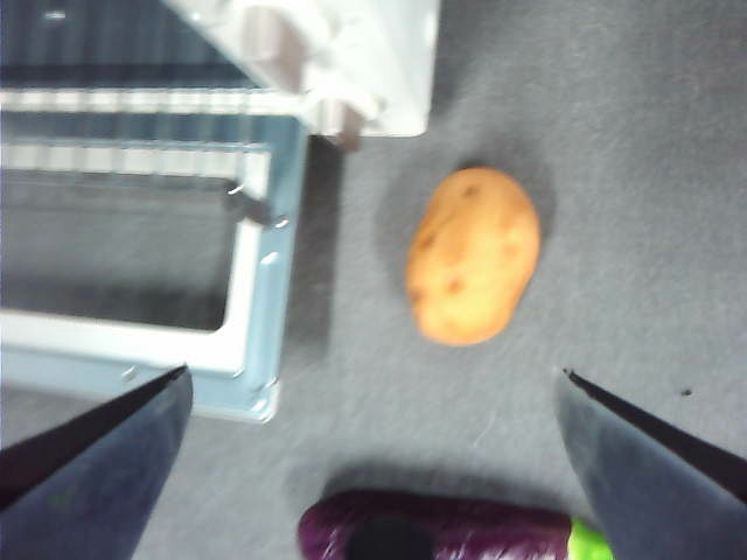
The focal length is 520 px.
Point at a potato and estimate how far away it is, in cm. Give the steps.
Pixel: (475, 242)
Edges: (434, 340), (508, 178)
Apparent size = √((508 - 434)² + (340 - 178)²) = 178 px
True size ≈ 9.2 cm
Depth = focal length × true size / apparent size = 520 × 9.2 / 178 = 26.9 cm
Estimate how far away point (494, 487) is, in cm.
30.2
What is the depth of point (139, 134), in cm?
32.1
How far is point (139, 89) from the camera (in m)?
0.30
